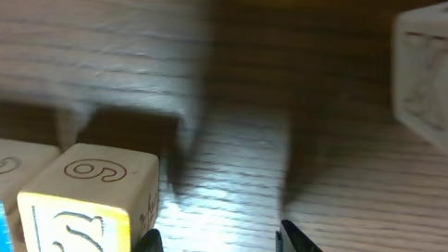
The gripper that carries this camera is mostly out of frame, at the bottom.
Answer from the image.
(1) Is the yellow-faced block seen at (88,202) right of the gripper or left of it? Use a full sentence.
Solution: The yellow-faced block seen at (88,202) lies to the gripper's left.
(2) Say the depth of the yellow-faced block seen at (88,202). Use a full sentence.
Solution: The z-distance from the camera to the yellow-faced block seen at (88,202) is 7.7 centimetres.
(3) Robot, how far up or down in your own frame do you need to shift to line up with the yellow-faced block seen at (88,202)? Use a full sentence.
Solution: In end-effector coordinates, the vertical delta from the gripper's pointing axis to the yellow-faced block seen at (88,202) is 2.5 centimetres up.
